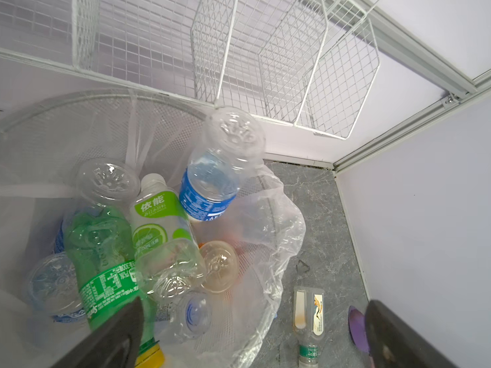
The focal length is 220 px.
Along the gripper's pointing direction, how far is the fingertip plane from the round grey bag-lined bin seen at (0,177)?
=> about 9.5 cm
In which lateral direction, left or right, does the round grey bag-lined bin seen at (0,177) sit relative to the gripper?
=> left
